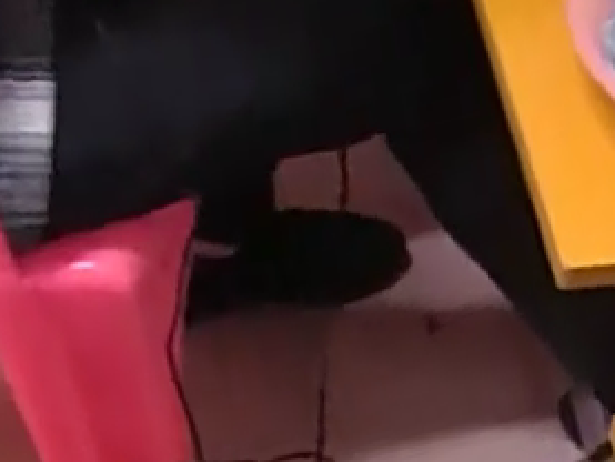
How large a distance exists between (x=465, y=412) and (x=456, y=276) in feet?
0.456

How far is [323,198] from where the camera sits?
3.759ft

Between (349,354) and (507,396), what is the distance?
15.3cm

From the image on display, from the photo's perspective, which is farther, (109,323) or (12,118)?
(109,323)

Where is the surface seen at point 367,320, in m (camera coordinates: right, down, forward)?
(0.056, 0.084, 1.154)

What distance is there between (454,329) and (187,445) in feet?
1.190

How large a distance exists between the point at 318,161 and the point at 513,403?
29.2 centimetres

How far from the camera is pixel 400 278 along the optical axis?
1210 millimetres

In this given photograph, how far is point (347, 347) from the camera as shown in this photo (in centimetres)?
115.4

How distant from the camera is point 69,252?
0.745m

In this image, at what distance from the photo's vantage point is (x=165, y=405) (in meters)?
0.833

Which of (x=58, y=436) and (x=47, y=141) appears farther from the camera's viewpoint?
(x=58, y=436)

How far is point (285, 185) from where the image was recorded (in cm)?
112.3

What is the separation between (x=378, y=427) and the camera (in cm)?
116.5

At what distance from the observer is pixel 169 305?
0.779m

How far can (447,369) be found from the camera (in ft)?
3.811

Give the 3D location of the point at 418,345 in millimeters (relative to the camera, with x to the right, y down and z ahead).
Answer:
(104, 107, 1158)

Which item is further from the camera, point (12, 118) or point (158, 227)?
point (158, 227)

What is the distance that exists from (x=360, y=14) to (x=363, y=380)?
0.485 metres

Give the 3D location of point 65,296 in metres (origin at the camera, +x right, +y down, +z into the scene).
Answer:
(-0.141, 0.039, 0.754)

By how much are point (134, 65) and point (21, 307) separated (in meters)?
0.158
